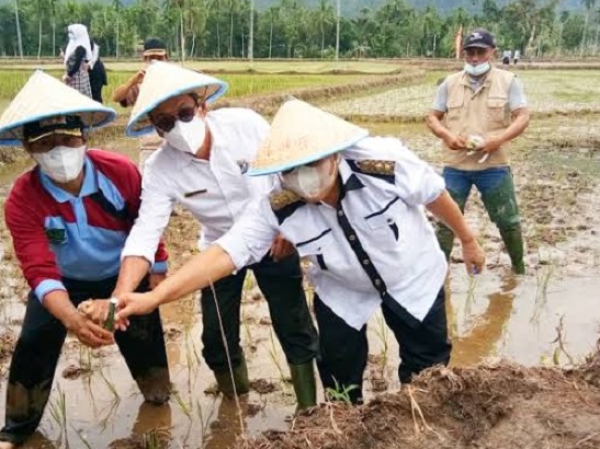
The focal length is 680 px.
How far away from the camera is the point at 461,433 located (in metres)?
2.08

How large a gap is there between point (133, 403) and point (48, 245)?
107cm

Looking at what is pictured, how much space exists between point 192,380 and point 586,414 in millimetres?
2015

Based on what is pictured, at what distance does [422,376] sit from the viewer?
2.28 metres

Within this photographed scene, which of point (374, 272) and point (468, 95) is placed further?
point (468, 95)

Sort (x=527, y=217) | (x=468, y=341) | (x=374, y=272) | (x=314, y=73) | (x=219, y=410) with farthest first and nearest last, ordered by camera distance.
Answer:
(x=314, y=73) → (x=527, y=217) → (x=468, y=341) → (x=219, y=410) → (x=374, y=272)

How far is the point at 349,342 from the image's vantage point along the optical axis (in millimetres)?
2641

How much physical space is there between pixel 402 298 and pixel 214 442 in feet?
3.74

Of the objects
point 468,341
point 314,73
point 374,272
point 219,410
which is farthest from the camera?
point 314,73

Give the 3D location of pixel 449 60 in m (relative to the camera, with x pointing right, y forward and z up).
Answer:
(10.17, 47.35, 11.20)

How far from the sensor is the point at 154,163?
8.75 ft

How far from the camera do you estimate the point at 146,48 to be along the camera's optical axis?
550 cm

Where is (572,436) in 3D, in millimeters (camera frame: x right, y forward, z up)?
(788, 1988, -616)

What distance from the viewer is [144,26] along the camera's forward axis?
5856 centimetres

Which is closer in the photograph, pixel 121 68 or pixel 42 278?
pixel 42 278

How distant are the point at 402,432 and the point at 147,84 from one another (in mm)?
1513

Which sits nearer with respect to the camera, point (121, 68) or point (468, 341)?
point (468, 341)

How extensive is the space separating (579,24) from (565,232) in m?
79.7

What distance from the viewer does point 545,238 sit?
568 cm

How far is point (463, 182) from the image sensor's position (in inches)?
185

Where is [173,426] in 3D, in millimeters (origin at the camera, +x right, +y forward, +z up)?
(-581, 3084, -933)

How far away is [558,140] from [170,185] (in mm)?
9456

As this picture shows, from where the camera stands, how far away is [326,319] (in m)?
2.64
